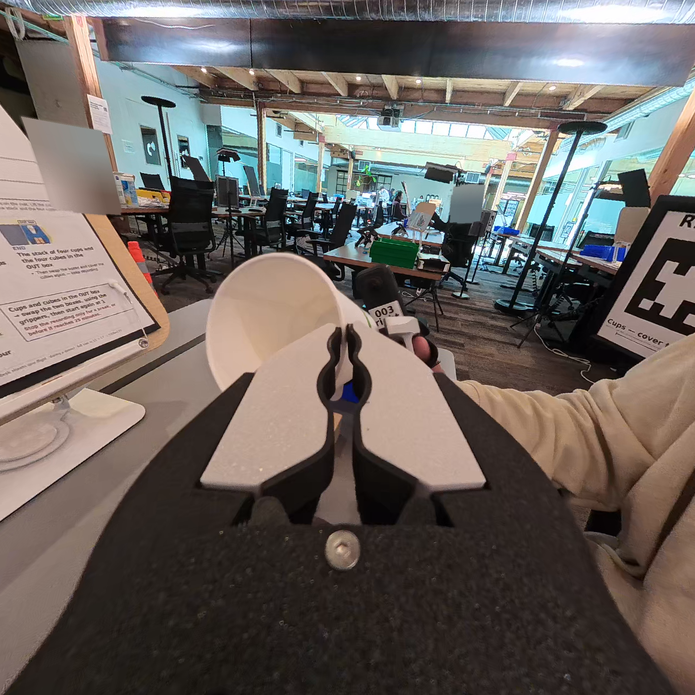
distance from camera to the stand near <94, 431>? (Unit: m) ~0.407 metres
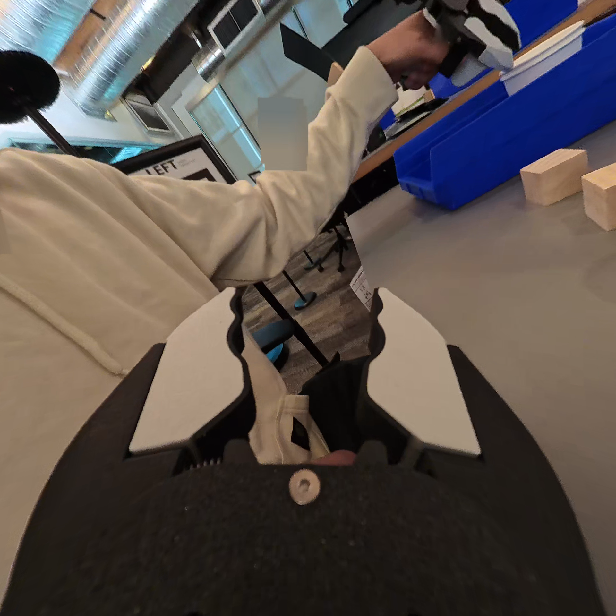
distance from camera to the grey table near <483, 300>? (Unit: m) ~0.235 metres
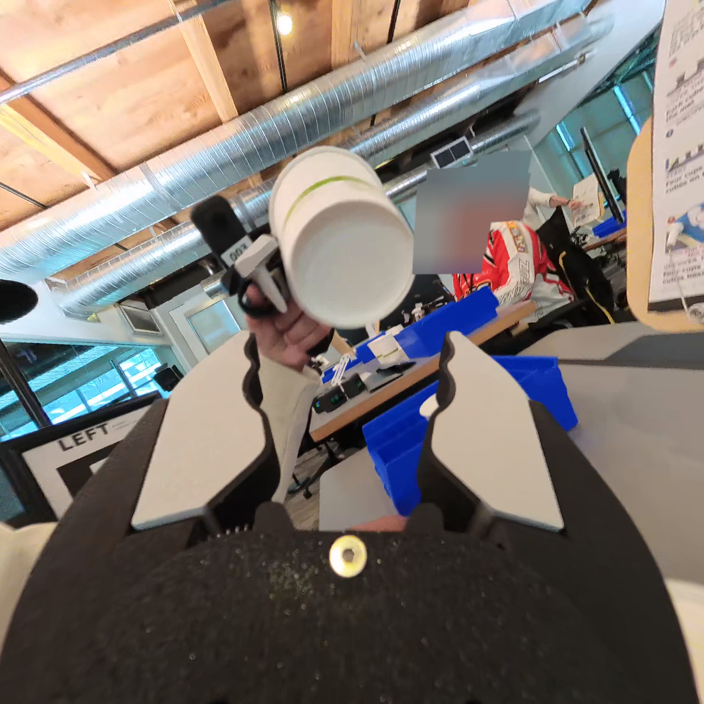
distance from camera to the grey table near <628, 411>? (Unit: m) ~0.389 metres
